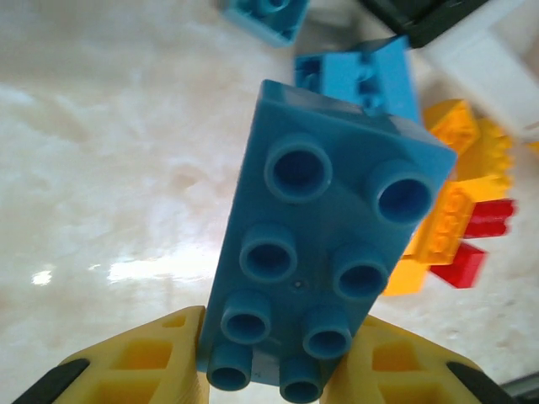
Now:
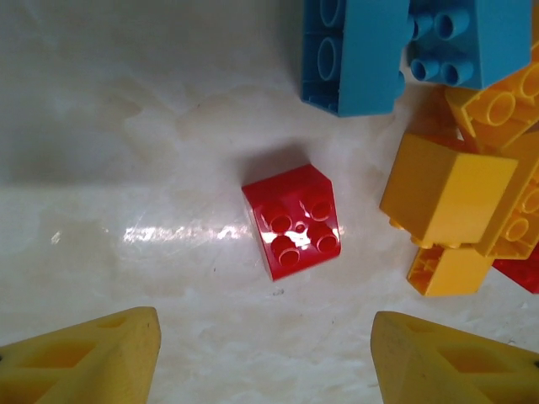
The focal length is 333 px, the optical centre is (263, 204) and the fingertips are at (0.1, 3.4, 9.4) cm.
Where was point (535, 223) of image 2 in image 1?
[451, 239]
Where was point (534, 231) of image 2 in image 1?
[451, 244]
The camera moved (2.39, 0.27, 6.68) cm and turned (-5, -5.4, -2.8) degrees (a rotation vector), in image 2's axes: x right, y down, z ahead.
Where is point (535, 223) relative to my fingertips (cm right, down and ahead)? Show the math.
Same point in image 1: (451, 239)
Lens distortion: small
Corrected for the turn = (451, 239) rotated by (5, 5.4, 2.8) degrees = (492, 221)
Disparity in x = 492 - 535 = -43 px
Pixels from centre = 492 - 263 = 229 px
Depth = (focal length * move right - pixels from centre * move ahead) / disparity = (333 * 2.39 - 229 * 6.68) / (-43) = (795.87 - 1529.72) / (-43) = -733.85 / (-43) = 17.1 cm
Right of the camera ~ 14.2 cm
Down from the camera ~ 1.0 cm
Offset = (right, down, depth) - fingertips = (14.2, 1.0, 17.1) - (0.1, 3.4, 9.4) = (14.1, -2.4, 7.7) cm
Between the fingers? no
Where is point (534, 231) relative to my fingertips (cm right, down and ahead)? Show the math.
Same point in image 1: (451, 244)
Lens distortion: small
Corrected for the turn = (451, 244) rotated by (5, 5.4, 2.8) degrees = (491, 227)
Disparity in x = 491 - 534 = -43 px
Pixels from centre = 491 - 263 = 228 px
Depth = (focal length * move right - pixels from centre * move ahead) / disparity = (333 * 2.39 - 228 * 6.68) / (-43) = (795.87 - 1523.04) / (-43) = -727.17 / (-43) = 16.9 cm
Right of the camera ~ 14.0 cm
Down from the camera ~ 1.3 cm
Offset = (right, down, depth) - fingertips = (14.0, 1.3, 16.9) - (0.1, 3.4, 9.4) = (13.9, -2.1, 7.5) cm
Between the fingers? no
